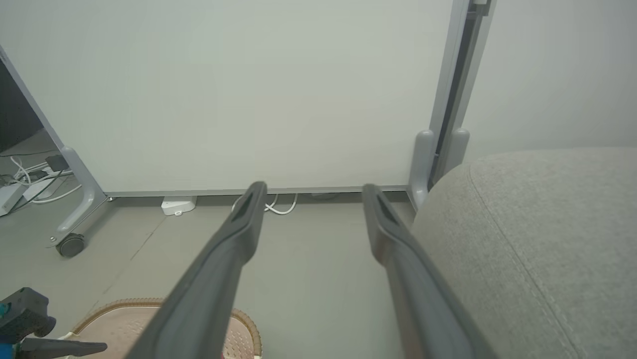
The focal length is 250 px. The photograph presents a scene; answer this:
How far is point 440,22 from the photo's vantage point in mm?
434

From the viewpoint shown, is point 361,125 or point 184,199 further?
point 184,199

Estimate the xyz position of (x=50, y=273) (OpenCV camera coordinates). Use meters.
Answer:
(-0.696, 0.250, 0.592)

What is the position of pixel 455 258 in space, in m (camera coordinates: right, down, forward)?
(0.137, 0.079, 0.235)

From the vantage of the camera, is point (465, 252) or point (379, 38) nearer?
point (465, 252)

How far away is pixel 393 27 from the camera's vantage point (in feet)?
1.45

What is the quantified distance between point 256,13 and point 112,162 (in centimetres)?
57.6

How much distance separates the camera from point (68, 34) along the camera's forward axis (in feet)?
1.54

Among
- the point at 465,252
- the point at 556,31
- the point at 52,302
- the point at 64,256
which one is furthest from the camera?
the point at 64,256

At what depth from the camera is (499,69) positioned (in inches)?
18.67

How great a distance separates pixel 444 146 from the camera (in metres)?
0.59

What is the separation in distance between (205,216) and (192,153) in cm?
20.4

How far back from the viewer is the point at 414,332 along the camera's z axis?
0.06 metres

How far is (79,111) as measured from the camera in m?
0.58

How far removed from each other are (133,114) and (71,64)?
6.10 inches

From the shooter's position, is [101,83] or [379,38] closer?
[379,38]

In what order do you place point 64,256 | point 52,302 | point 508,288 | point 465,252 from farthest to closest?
point 64,256 → point 52,302 → point 465,252 → point 508,288

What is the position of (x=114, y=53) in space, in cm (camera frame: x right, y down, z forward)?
(-42.6, -26.1, 49.1)

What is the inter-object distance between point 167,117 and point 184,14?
23.7 centimetres

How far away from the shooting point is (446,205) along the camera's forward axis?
278 mm

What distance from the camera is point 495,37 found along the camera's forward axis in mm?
442

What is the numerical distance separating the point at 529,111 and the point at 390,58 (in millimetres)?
342
